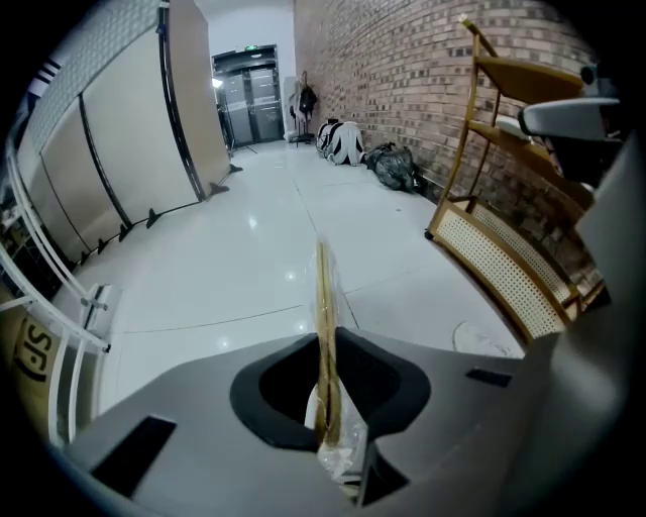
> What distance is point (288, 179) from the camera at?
42.3in
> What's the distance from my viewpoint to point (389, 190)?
36.0in
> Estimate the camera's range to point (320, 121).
85.9in
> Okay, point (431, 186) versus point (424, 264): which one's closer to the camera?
Point (424, 264)
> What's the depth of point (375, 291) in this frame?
15.9in
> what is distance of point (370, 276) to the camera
17.4in
